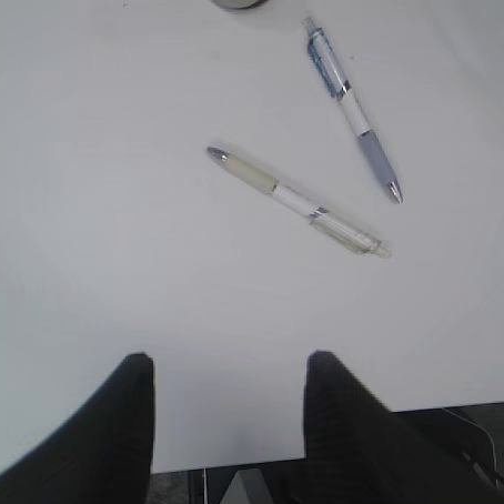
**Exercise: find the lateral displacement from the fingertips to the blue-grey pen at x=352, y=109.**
right: 3.5 in

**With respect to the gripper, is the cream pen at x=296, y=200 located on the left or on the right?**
right

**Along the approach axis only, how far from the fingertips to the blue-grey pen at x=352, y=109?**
11.8 in

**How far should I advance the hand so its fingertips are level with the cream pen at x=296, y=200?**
10.4 in

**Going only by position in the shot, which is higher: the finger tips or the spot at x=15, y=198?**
the spot at x=15, y=198

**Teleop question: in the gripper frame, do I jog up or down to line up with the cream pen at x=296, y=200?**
down

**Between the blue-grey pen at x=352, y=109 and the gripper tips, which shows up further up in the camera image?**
the blue-grey pen at x=352, y=109

